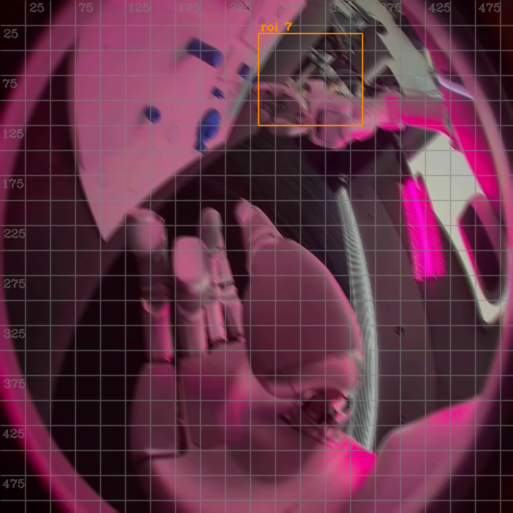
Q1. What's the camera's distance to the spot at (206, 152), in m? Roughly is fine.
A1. I'd estimate 0.3 meters.

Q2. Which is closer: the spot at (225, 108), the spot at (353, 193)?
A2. The spot at (225, 108) is closest.

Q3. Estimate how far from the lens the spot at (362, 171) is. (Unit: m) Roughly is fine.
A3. I'd say 2.1 meters.

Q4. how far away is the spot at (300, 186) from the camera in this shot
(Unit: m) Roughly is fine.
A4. I'd say 1.6 meters.

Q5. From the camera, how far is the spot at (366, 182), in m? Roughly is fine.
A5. Maybe 1.9 meters.

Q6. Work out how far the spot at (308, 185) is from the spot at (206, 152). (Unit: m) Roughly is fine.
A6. Looks like 1.8 meters.

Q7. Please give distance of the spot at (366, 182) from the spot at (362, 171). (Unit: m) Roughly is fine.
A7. roughly 0.4 meters

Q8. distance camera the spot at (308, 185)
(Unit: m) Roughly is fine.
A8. 1.8 meters, roughly.

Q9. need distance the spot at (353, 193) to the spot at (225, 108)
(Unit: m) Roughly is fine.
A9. About 2.7 meters apart.

